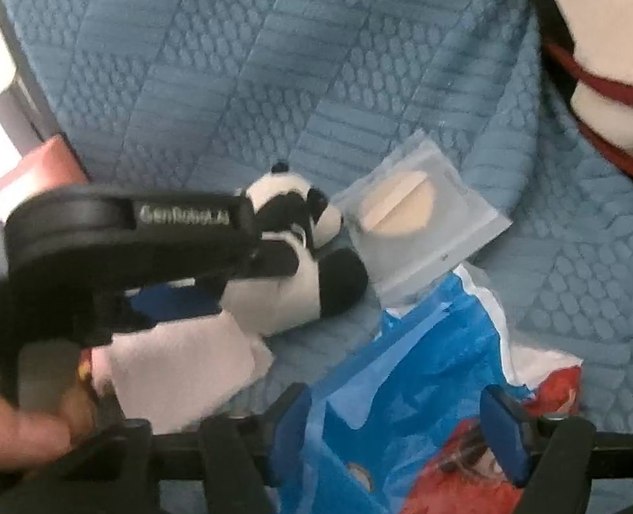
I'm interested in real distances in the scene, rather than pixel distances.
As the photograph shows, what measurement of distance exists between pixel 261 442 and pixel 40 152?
348mm

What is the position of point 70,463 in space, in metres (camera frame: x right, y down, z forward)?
(-0.046, 0.036, 0.072)

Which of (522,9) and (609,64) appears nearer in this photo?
(609,64)

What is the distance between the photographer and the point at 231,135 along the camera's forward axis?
332 mm

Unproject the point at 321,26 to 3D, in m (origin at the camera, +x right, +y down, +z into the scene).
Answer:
(-0.001, -0.151, 0.287)

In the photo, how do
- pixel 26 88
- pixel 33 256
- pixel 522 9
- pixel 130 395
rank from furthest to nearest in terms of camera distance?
pixel 26 88 → pixel 522 9 → pixel 130 395 → pixel 33 256

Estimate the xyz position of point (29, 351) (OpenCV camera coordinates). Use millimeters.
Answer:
(-100, 31, 140)

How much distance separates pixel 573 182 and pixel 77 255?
10.21 inches

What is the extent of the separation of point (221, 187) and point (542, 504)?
1.075 feet

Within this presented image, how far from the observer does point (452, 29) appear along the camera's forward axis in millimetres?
282

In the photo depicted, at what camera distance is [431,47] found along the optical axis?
11.39 inches

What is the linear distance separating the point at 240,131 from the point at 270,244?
0.140 m

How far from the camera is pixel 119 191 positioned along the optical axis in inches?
5.13

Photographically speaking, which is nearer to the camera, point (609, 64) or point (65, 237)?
point (65, 237)

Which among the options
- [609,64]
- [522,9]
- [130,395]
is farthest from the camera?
[522,9]

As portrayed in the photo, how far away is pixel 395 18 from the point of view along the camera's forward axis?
0.284 metres

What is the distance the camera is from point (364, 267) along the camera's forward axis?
0.259 meters

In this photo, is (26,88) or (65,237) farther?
(26,88)

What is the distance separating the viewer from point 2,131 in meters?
0.833

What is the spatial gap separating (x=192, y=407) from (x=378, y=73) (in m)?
0.238

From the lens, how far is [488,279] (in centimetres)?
23.5

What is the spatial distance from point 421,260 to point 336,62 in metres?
0.148

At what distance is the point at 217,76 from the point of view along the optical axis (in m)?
0.307
